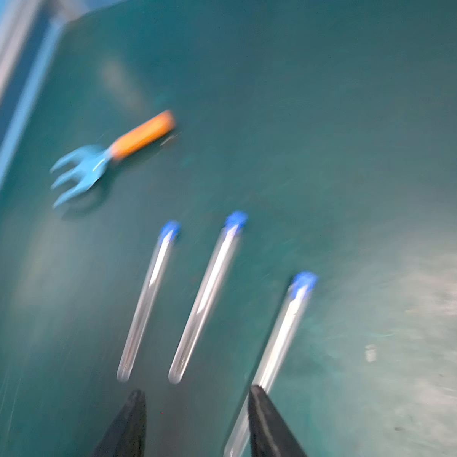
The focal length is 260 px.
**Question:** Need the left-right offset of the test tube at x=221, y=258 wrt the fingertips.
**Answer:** Right: 2.7cm

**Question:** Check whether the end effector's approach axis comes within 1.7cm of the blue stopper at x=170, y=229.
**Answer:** No

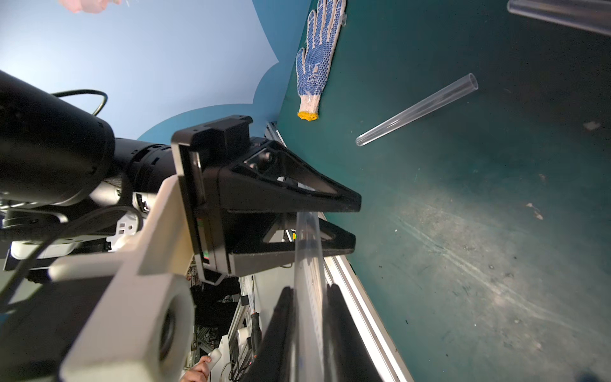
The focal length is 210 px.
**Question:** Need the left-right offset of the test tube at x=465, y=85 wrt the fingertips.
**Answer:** Right: 14.8cm

